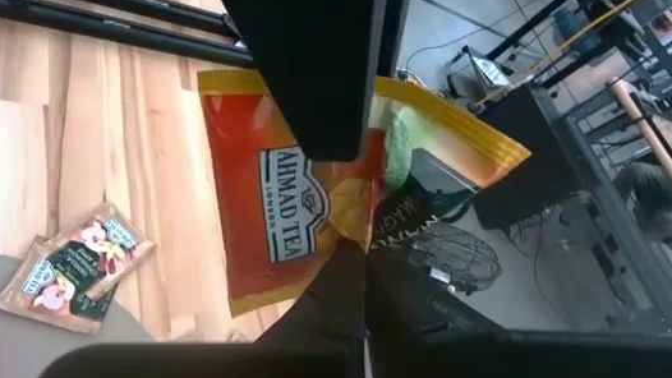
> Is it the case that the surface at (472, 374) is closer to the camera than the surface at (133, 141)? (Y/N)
Y
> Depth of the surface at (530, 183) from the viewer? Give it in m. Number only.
2.153
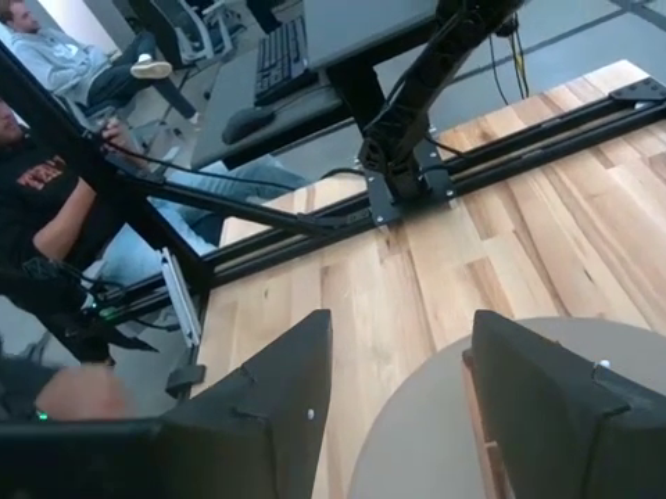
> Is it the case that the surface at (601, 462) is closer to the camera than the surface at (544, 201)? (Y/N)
Y
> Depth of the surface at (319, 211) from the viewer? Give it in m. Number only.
0.740
